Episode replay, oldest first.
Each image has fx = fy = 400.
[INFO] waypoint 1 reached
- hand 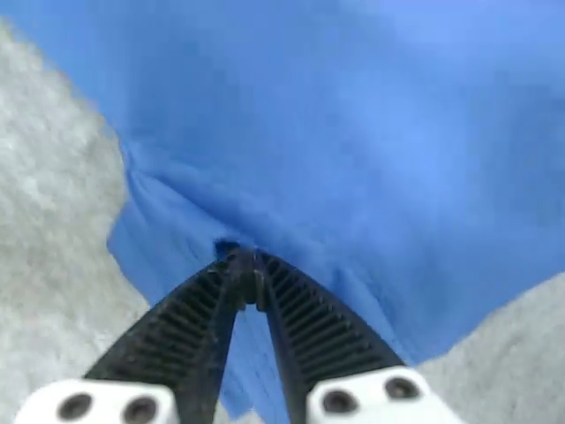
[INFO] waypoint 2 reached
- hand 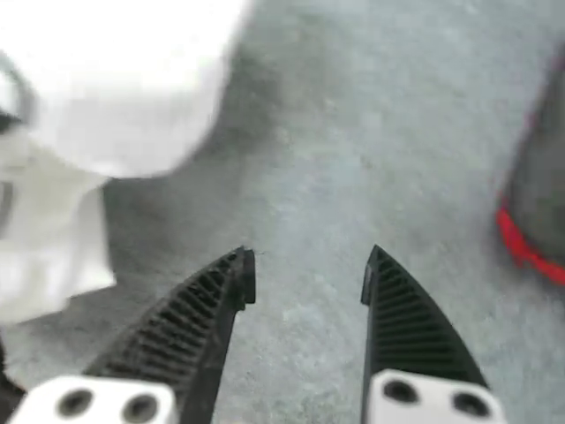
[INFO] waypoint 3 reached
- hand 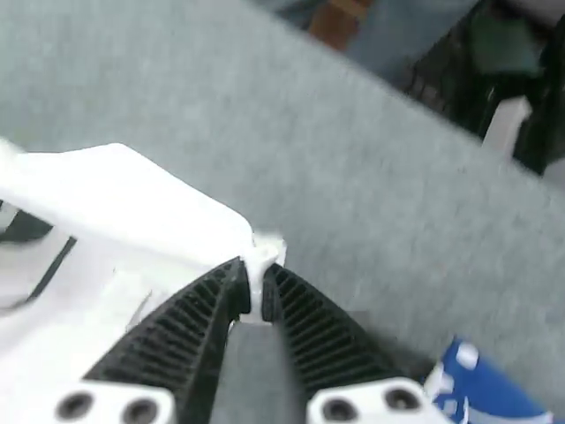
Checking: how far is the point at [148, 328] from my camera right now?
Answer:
94 mm.
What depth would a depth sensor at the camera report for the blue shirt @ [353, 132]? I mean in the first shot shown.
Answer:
140 mm.
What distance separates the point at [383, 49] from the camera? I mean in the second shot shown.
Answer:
205 mm.
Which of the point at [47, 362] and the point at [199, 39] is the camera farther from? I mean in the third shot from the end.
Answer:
The point at [47, 362].
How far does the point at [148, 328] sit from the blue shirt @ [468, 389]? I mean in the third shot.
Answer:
206 mm.
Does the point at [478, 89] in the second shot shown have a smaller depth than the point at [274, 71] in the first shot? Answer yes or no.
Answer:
No.
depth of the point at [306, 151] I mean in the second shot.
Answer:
213 mm.
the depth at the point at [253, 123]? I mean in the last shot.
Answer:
292 mm.
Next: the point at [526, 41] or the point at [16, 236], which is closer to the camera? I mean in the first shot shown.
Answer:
The point at [526, 41].
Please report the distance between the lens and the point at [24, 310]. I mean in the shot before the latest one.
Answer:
226 mm.
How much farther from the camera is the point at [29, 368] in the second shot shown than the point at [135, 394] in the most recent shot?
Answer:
160 mm.
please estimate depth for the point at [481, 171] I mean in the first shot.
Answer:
146 mm.
